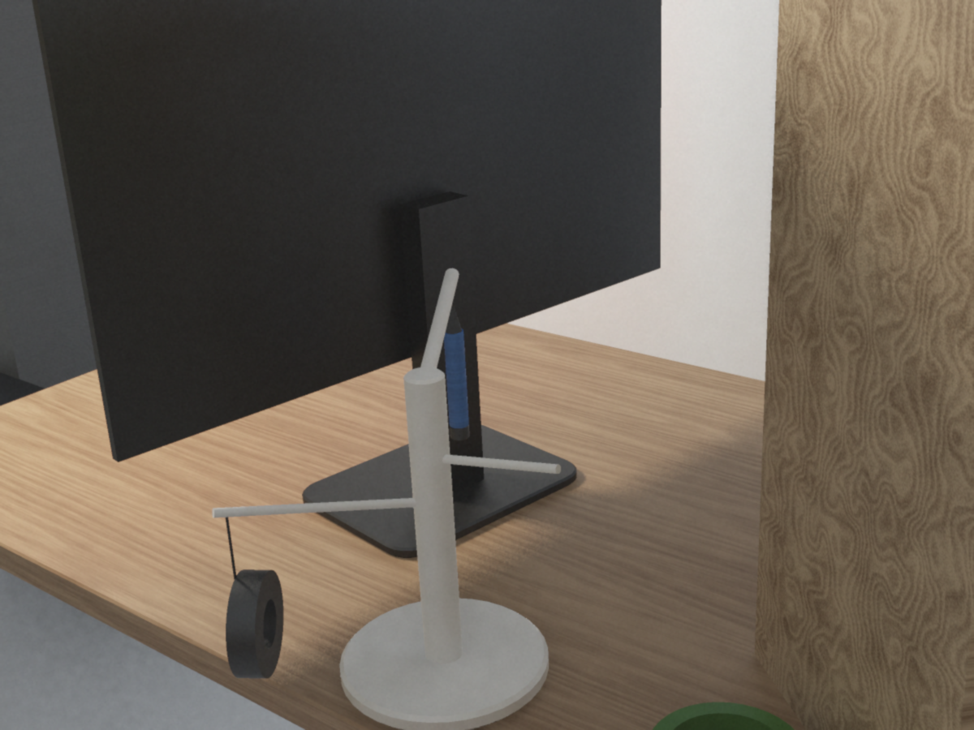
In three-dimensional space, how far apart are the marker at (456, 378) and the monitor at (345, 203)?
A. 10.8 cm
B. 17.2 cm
B

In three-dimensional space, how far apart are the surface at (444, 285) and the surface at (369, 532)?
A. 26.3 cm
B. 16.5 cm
A

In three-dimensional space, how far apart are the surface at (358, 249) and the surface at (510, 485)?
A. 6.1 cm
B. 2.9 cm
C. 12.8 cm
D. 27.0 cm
D

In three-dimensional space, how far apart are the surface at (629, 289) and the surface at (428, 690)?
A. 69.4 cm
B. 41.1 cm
A

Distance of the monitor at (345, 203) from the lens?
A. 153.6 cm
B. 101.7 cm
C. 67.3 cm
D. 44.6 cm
B

